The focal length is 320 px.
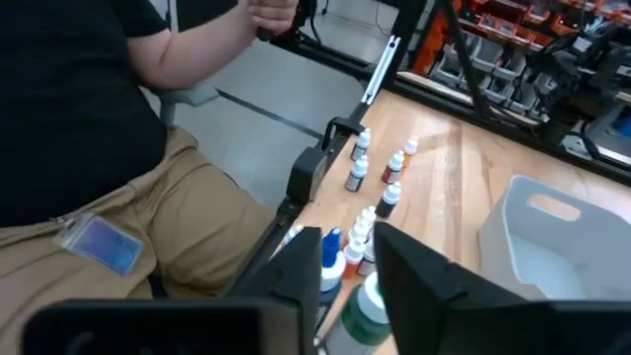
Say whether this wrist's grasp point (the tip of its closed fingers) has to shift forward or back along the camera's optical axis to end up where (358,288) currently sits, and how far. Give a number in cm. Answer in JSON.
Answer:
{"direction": "forward", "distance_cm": 9.0}

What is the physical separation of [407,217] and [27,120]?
0.501m

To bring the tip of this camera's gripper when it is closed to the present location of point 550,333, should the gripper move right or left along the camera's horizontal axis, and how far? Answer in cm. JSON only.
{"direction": "right", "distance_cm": 1.6}

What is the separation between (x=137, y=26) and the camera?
60.1cm

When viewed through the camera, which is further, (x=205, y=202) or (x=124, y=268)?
(x=205, y=202)

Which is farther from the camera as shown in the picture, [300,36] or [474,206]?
[300,36]

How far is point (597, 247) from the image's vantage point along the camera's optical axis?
0.369 metres

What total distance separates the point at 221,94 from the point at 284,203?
195.6cm

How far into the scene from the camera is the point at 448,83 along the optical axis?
207.8cm

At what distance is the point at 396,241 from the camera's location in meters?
0.089

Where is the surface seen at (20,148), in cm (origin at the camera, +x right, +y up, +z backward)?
(-38.4, 3.9, -41.1)

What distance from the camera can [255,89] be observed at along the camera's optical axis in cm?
228.8

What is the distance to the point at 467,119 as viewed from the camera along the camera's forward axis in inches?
26.42

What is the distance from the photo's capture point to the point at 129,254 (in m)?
0.517

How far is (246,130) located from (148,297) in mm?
1442

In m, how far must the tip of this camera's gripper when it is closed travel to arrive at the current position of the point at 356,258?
0.185

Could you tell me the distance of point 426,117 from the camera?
2.093 feet

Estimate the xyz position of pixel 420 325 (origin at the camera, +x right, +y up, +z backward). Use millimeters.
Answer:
(23, -32, -70)

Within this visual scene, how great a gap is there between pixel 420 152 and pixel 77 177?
0.528m

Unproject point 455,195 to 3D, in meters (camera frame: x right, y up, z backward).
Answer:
(0.196, -0.024, -0.455)

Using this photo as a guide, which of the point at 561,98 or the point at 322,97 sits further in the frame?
the point at 322,97

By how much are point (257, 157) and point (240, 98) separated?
0.630m

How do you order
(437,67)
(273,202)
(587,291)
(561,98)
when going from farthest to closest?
(437,67) → (273,202) → (561,98) → (587,291)

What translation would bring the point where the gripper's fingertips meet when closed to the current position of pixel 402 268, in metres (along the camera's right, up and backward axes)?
(0.010, -0.004, 0.031)

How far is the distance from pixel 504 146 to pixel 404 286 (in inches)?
25.85

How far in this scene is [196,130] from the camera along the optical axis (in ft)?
5.749

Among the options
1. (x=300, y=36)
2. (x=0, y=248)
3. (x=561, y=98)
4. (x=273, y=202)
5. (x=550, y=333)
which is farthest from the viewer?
(x=273, y=202)
